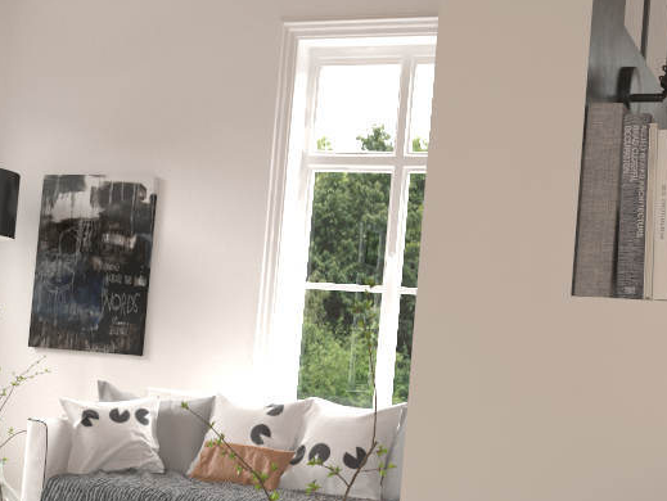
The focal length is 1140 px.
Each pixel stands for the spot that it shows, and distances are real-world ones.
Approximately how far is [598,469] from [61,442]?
11.5 ft

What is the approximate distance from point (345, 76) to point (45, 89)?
1659mm

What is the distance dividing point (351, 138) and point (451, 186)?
4077mm

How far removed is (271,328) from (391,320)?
0.59m

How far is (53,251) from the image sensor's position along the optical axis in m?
6.08

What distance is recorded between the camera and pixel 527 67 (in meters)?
1.63

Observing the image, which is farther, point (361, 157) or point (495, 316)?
point (361, 157)

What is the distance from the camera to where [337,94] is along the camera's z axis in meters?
5.77

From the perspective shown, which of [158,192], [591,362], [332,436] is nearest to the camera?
[591,362]

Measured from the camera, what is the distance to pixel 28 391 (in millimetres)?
6081

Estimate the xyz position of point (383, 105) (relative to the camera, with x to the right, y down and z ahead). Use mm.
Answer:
(249, -708, 5653)

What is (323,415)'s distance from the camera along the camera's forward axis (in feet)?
15.2

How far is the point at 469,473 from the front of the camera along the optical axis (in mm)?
1592

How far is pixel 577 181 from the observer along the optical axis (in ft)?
5.18

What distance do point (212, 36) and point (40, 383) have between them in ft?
6.57

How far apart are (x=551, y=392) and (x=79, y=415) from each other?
3.47 m

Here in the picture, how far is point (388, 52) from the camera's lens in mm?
5638

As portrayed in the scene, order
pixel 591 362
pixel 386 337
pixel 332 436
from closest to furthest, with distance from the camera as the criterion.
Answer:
pixel 591 362 → pixel 332 436 → pixel 386 337

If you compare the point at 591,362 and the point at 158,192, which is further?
the point at 158,192

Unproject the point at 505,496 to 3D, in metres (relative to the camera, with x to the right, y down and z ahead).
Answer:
(0.24, 0.34, 1.56)

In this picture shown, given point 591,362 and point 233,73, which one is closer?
point 591,362

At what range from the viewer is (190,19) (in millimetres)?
5935

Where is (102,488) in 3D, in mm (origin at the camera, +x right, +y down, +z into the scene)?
(-893, 925, 4451)
